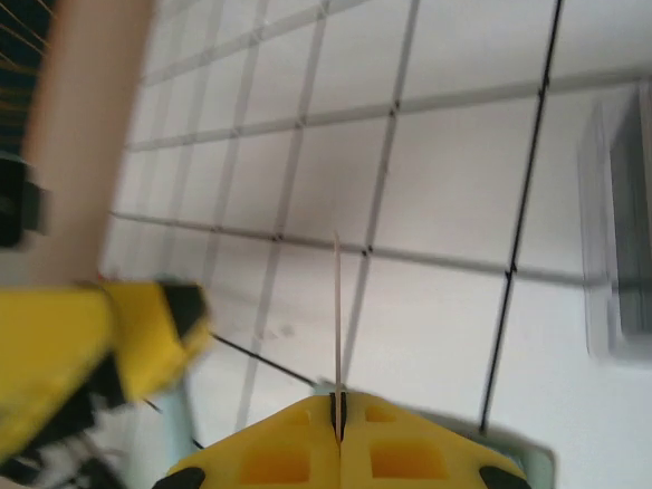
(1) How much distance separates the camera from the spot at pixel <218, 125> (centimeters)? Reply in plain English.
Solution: About 47.8 cm from the camera.
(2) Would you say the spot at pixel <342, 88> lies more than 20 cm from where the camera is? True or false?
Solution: true
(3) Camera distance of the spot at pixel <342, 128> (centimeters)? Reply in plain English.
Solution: Its depth is about 34.1 cm.
